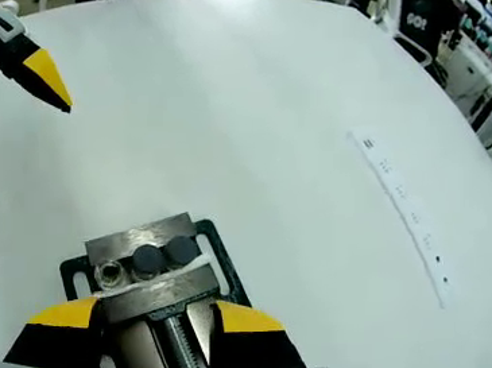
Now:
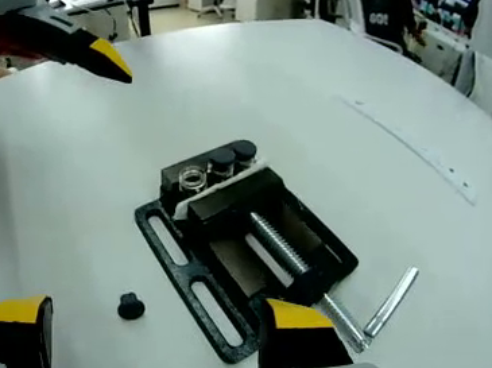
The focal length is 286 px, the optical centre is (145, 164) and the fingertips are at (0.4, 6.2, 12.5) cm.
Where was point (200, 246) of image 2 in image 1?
[109, 334]
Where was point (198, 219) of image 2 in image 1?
[106, 319]
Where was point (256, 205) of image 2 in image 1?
[177, 313]
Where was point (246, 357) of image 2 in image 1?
out of view
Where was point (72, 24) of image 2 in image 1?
[11, 28]
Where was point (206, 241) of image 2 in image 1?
[114, 335]
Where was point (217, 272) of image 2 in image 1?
[122, 361]
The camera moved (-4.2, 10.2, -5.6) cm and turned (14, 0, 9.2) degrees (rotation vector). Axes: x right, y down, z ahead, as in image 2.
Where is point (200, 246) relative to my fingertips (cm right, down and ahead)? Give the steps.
Match in image 1: (109, 334)
Lens distortion: too large to triangulate
Estimated depth ≈ 19.9 cm
Right of the camera ≈ 3.9 cm
Down from the camera ≈ 5.9 cm
From the fingertips = (right, down, depth) − fingertips = (3.9, 5.9, 19.9) − (0.4, 6.2, 12.5) = (3.5, -0.3, 7.4) cm
Would the fingertips close on that exact spot? no
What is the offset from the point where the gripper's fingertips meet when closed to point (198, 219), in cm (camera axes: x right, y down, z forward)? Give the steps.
Match in image 1: (106, 319)
Lens distortion: too large to triangulate
Estimated depth ≈ 19.0 cm
Right of the camera = (x − centre x) × depth / focal length = (198 − 145) × 19.0 / 286 = 3.5 cm
Down from the camera = (y − centre y) × depth / focal length = (219 − 164) × 19.0 / 286 = 3.7 cm
From the fingertips = (right, down, depth) − fingertips = (3.5, 3.7, 19.0) − (0.4, 6.2, 12.5) = (3.1, -2.5, 6.5) cm
Would the fingertips close on that exact spot? no
